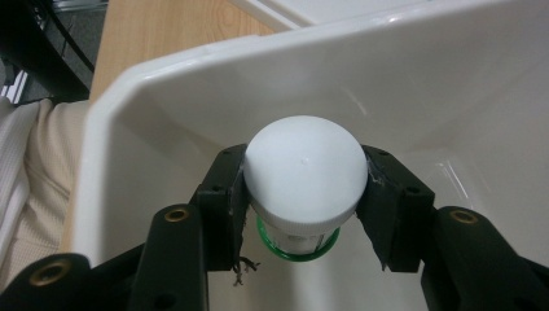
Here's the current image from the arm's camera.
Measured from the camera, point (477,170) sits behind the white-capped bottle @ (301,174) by 3.6 inches.
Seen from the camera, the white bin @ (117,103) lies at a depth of 3.1 inches.
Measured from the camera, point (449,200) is 7.1 inches away.
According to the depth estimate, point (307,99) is 3.6 inches from the camera.
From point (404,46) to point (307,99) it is 1.5 inches.
